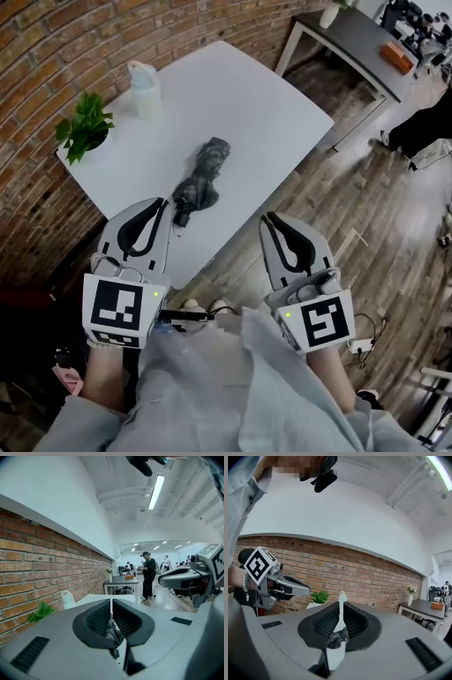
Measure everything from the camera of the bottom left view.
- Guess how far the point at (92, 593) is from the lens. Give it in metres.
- The camera is 1.02 m from the point at (92, 593).
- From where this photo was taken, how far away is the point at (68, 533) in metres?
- 0.49 m, roughly.
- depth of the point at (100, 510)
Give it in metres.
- 1.43 m from the camera.
